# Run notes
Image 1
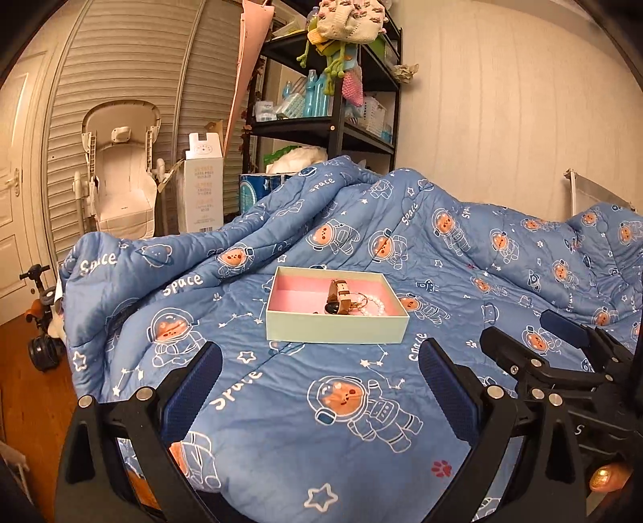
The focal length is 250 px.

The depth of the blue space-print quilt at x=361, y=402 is 241 millimetres.
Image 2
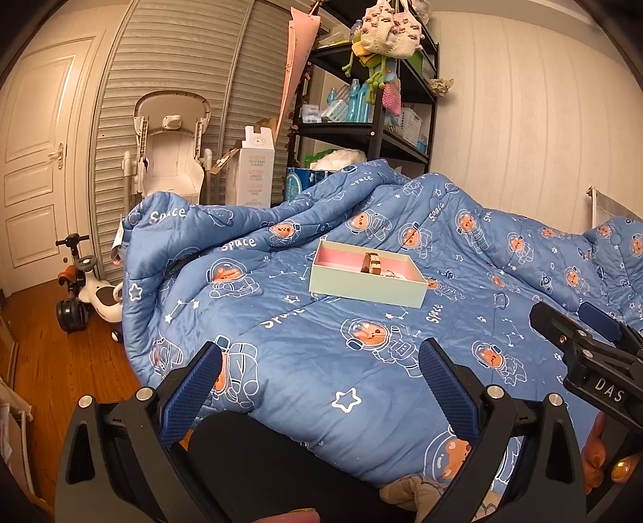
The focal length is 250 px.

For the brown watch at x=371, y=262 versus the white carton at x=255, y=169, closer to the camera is the brown watch.
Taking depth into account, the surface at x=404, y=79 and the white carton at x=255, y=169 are 1061 millimetres apart.
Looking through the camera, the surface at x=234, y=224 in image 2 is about 462 millimetres away.
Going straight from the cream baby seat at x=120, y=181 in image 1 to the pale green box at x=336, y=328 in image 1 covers 1389 millimetres.
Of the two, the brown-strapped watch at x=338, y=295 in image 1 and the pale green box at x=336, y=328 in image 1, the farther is the brown-strapped watch.
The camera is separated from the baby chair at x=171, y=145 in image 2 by 1110 millimetres.
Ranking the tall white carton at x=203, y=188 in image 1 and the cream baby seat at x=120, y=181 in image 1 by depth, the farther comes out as the cream baby seat.
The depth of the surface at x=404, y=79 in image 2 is 1024 millimetres.
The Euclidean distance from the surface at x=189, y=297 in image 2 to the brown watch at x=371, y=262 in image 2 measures 321 millimetres.
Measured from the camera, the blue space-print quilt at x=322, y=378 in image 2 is 228 millimetres away.
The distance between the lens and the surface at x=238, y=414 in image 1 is 202 millimetres.
